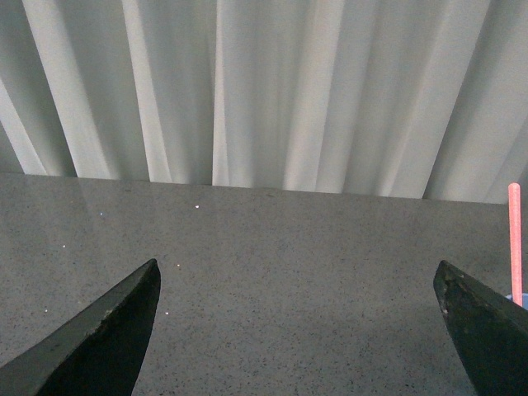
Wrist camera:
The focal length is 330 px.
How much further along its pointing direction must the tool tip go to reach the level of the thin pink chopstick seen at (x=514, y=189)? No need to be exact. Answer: 18 centimetres
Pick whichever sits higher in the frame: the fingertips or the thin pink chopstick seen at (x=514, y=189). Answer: the thin pink chopstick seen at (x=514, y=189)
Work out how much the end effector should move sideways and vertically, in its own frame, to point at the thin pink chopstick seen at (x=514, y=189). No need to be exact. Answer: 22 centimetres right and 7 centimetres down
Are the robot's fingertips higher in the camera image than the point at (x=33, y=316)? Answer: yes
